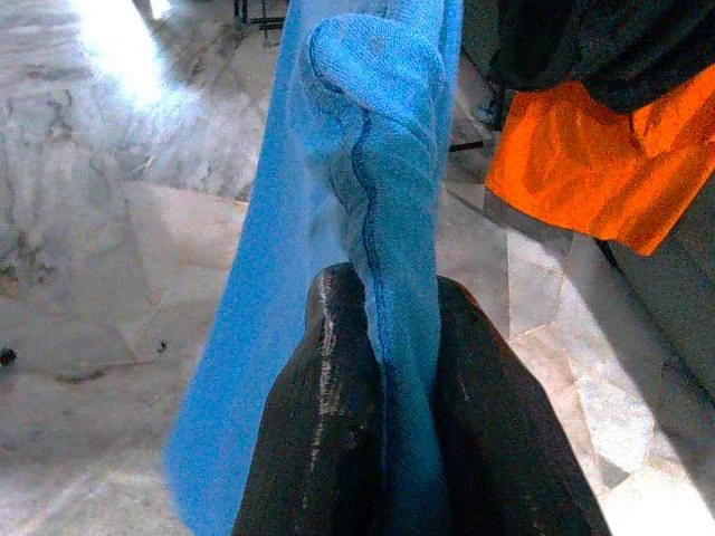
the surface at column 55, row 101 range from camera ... 46.0 inches.
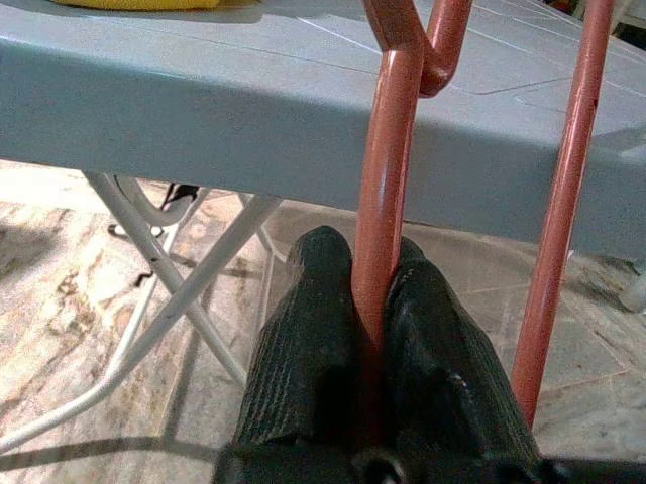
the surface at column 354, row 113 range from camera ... 4.4 inches.
